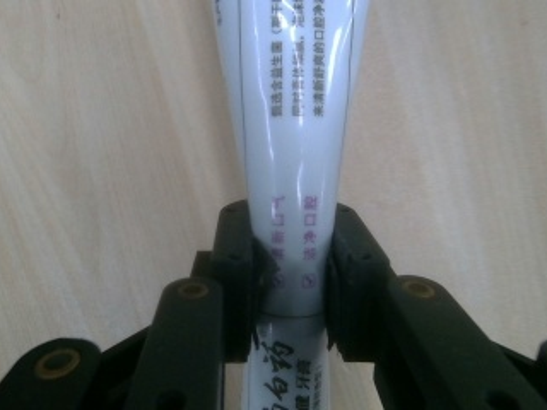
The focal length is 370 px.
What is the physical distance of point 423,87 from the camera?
5.22 inches

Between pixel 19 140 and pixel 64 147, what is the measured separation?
0.69 inches

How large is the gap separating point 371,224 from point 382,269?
0.065 m

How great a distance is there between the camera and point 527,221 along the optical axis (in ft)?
0.451

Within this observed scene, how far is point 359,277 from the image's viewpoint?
2.89 inches

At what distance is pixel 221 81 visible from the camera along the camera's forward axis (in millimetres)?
132

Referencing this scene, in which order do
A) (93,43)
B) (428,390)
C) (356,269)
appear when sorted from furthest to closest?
1. (93,43)
2. (356,269)
3. (428,390)

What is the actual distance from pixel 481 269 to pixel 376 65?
0.082m

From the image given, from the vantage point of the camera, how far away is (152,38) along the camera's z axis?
13.0 centimetres

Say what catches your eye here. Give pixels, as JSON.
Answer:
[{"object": "tube", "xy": [291, 128]}]

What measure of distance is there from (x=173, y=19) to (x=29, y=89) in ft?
0.196

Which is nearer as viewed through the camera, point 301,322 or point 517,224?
point 301,322

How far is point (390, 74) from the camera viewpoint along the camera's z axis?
13.2 centimetres

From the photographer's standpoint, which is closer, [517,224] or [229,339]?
[229,339]

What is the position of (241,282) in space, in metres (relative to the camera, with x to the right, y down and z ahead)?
(-0.006, 0.015, 0.072)

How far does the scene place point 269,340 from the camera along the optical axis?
8.5 centimetres

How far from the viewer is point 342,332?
0.253 feet

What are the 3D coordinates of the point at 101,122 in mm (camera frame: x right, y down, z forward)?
(-64, -31, 133)
